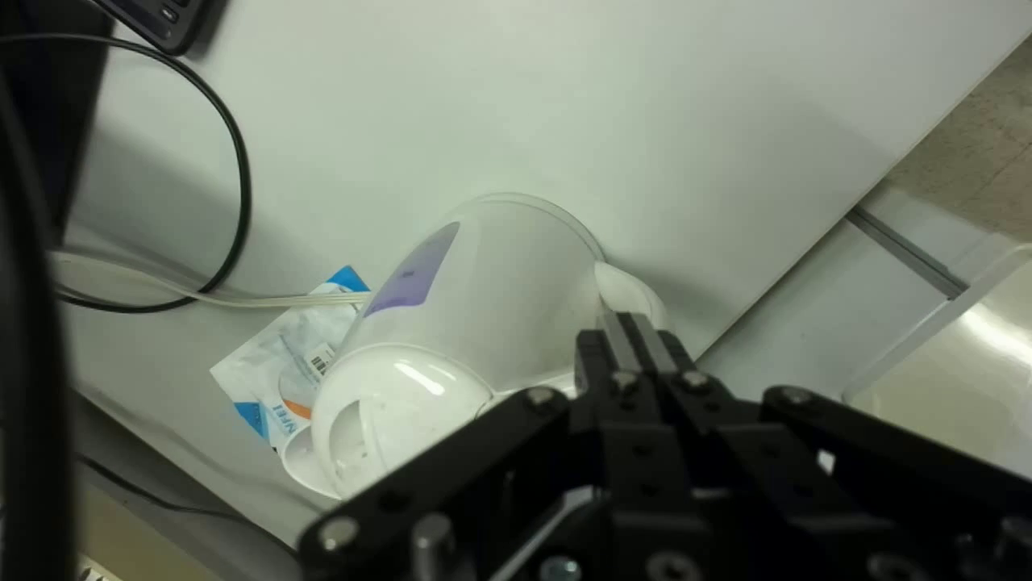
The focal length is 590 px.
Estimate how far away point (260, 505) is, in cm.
64.6
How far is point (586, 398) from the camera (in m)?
0.132
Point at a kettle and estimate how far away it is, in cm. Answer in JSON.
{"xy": [471, 321], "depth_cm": 28.3}
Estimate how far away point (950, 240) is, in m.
0.330
